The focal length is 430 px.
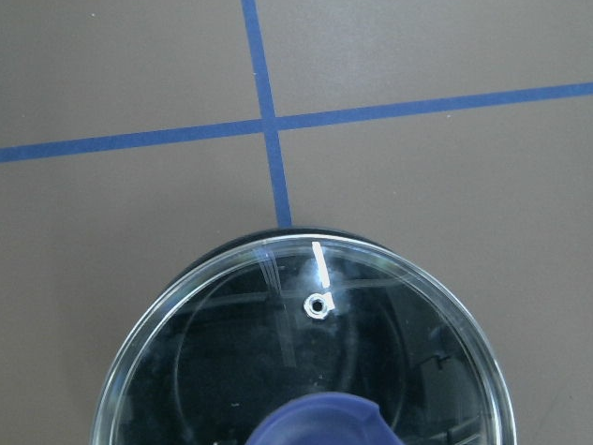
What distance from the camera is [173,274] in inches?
11.42

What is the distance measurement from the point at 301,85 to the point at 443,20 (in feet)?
0.408

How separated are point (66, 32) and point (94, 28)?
19 millimetres

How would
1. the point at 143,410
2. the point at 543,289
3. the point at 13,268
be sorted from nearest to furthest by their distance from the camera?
1. the point at 143,410
2. the point at 13,268
3. the point at 543,289

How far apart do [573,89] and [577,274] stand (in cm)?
14.4

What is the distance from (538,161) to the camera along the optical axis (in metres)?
0.326

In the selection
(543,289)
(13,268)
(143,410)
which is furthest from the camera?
(543,289)

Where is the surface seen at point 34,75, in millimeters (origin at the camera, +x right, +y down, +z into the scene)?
(-180, -101, 298)

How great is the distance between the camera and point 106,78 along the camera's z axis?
0.303m

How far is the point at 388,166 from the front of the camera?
1.032 feet

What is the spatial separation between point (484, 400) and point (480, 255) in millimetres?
128

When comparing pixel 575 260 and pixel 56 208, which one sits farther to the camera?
pixel 575 260

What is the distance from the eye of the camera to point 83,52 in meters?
0.303

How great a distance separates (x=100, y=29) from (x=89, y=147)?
8.6cm

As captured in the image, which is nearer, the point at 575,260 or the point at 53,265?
the point at 53,265

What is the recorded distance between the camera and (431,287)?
0.209m

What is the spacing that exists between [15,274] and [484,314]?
1.041 ft

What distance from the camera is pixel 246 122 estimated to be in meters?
0.309

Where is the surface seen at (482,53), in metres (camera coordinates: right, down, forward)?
(0.143, -0.129, 0.334)

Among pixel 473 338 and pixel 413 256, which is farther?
pixel 413 256

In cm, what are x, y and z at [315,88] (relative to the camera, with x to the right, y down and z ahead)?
(1.4, -9.7, 31.7)

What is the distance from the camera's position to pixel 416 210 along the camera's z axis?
0.312 meters

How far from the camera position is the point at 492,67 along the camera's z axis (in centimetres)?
33.3
